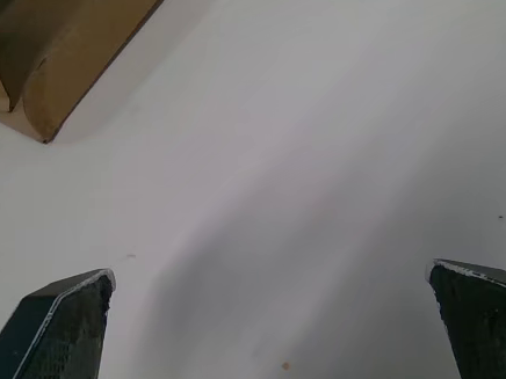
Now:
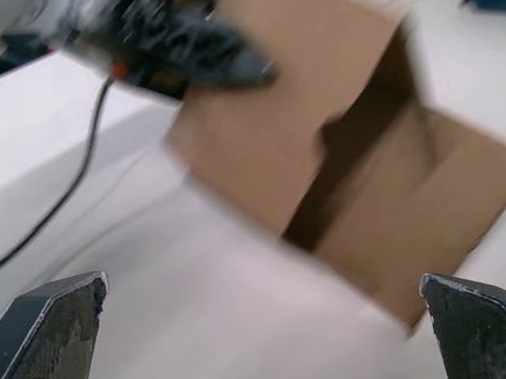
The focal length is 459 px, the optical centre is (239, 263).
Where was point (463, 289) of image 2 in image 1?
on the gripper
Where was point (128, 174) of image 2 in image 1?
out of view
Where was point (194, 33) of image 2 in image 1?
out of view
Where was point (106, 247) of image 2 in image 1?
out of view
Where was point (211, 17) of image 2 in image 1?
out of view
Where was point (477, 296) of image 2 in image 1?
on the gripper
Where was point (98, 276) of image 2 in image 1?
on the gripper
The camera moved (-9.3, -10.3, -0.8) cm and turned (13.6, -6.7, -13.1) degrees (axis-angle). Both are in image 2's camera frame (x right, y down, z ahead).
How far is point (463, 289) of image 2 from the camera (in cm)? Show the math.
In image 1: it moves with the camera, so can't triangulate
Estimated depth ~ 8.6 cm
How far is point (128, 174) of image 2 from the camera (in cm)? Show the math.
In image 1: out of view, so can't triangulate
Estimated depth ~ 37.4 cm
